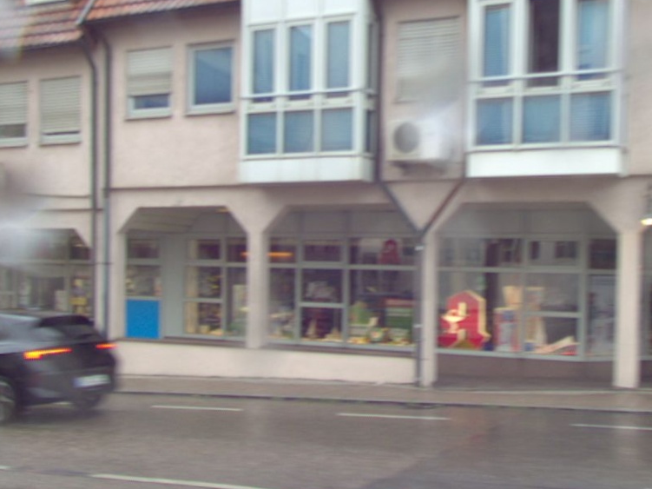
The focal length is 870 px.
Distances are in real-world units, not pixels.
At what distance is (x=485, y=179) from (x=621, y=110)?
2368 millimetres

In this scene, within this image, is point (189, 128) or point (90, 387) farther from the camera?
point (189, 128)

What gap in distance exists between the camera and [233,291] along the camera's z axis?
19200mm

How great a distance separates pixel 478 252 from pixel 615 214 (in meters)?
10.7

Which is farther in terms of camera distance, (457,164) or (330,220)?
(330,220)

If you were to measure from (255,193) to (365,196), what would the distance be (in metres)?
2.14

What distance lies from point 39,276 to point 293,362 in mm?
11778

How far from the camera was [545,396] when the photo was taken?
1254 cm

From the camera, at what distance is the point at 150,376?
36.4ft

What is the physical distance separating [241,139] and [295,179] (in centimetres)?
127

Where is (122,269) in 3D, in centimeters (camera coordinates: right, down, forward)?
(-400, 50, 1719)

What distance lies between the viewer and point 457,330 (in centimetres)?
1642

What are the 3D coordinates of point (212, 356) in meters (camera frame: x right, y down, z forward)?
(-2.09, 2.02, 16.02)

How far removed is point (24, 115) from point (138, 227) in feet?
11.0

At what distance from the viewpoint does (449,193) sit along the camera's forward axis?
13.9 metres

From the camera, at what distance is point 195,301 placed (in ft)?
61.6

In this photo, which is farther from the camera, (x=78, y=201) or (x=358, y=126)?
(x=78, y=201)

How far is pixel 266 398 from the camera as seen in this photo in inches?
523

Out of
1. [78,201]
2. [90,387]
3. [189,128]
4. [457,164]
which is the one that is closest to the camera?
[90,387]

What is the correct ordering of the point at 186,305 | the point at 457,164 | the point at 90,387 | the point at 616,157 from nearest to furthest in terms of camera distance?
the point at 90,387, the point at 616,157, the point at 457,164, the point at 186,305

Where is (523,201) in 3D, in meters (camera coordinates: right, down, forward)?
(3.09, -0.64, 13.54)

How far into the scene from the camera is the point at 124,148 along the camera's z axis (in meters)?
16.8

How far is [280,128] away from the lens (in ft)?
48.2
